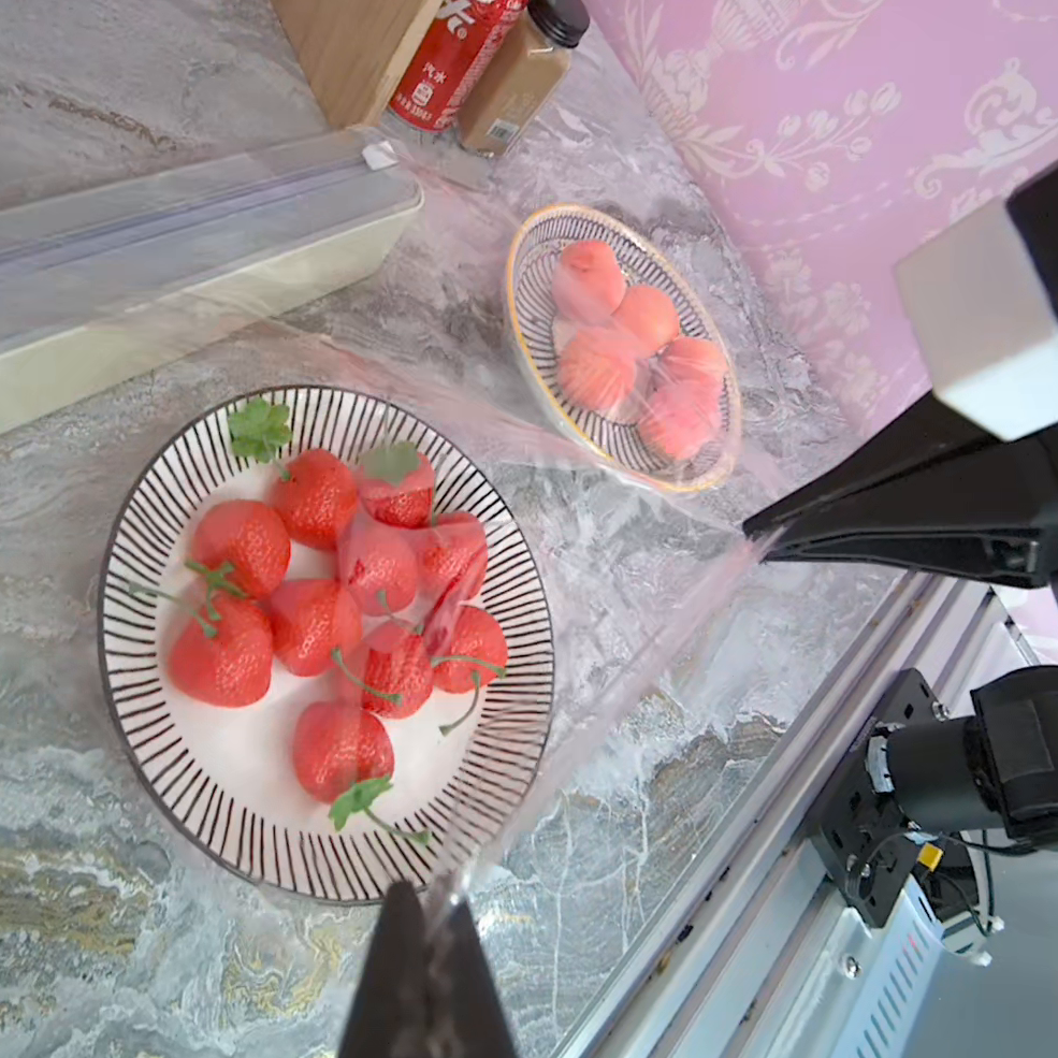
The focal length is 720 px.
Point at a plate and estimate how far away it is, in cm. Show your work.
Location: (208, 757)
Opposite edges: (179, 433), (469, 850)
Span in pixels = sqrt((469 - 179)^2 + (850 - 433)^2) = 508 px
Real span ≈ 19.7 cm
Distance = focal length * real span / span in pixels = 720 * 19.7 / 508 = 27.9 cm
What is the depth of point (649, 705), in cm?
41.9
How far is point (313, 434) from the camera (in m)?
0.341
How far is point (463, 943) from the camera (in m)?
0.080
